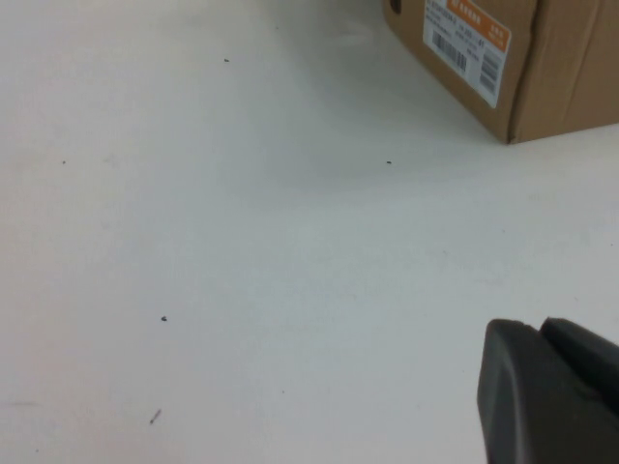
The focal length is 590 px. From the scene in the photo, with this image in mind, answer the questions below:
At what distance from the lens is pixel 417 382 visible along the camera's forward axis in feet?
0.809

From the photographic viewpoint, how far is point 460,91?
1.326ft

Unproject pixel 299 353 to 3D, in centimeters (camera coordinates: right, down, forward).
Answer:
(-0.3, 4.8, 25.9)

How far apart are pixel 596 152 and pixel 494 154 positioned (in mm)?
62

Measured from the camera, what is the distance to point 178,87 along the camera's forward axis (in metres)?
0.442

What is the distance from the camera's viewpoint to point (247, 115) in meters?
0.410

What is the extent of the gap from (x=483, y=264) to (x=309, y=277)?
0.288 ft

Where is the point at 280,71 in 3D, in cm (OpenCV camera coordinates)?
(-2.1, -13.5, 45.7)

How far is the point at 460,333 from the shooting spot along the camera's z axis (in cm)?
26.5

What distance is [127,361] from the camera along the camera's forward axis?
25.9cm

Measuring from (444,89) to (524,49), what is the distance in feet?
0.332

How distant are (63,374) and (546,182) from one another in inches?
10.89

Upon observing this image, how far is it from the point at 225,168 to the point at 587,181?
21.5cm

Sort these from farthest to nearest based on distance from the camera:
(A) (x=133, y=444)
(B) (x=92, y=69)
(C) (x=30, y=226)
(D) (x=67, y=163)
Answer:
(B) (x=92, y=69) > (D) (x=67, y=163) > (C) (x=30, y=226) > (A) (x=133, y=444)

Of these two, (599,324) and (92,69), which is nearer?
(599,324)

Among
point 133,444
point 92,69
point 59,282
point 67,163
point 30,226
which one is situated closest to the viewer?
point 133,444

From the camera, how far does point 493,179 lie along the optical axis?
34.8 centimetres

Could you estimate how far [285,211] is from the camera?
332mm

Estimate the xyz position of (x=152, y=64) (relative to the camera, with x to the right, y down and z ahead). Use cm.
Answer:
(-12.3, -14.4, 47.0)

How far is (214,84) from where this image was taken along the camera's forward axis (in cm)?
44.4

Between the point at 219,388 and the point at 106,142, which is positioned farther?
the point at 106,142

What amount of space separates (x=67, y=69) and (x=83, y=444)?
33.8 cm

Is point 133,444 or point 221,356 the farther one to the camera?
point 221,356
